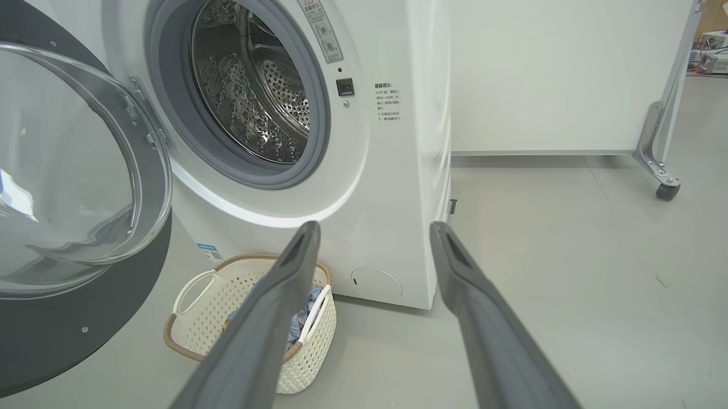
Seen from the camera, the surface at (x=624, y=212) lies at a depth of 0.717 m.
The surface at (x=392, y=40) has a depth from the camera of 0.296 m.
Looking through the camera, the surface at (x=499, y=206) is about 0.823 m away.
